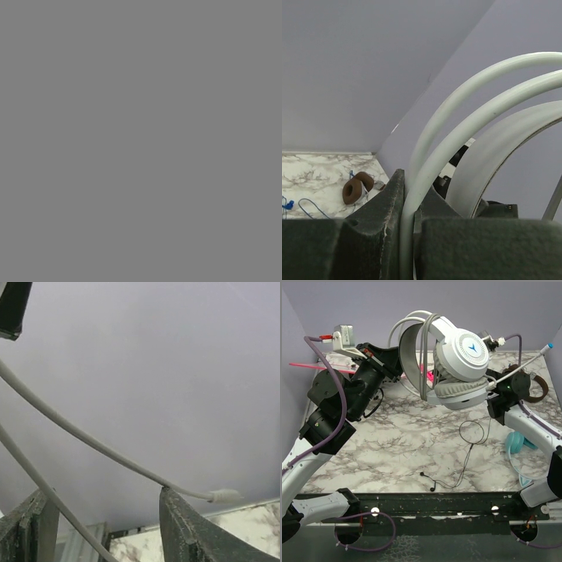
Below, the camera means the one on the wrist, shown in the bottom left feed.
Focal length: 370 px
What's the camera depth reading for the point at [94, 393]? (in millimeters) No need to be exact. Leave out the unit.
736
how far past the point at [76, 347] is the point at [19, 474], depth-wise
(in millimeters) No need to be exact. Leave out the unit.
112
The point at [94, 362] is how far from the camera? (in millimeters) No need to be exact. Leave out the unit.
712
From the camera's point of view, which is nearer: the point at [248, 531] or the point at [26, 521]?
point at [26, 521]
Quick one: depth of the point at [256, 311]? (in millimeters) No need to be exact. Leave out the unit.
670
